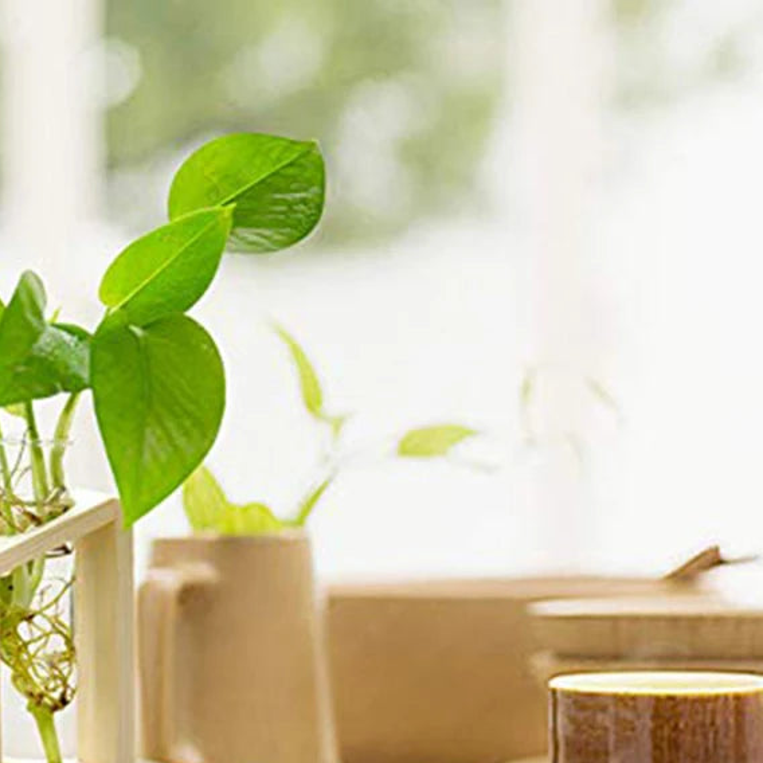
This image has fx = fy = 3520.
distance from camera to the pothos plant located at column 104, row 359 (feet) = 4
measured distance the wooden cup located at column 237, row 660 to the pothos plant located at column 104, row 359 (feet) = 1
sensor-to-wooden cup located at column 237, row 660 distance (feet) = 5
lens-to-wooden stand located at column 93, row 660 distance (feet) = 4
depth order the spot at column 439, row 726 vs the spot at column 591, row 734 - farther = spot at column 439, row 726
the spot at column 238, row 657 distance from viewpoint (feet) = 5
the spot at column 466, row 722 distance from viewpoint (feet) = 5
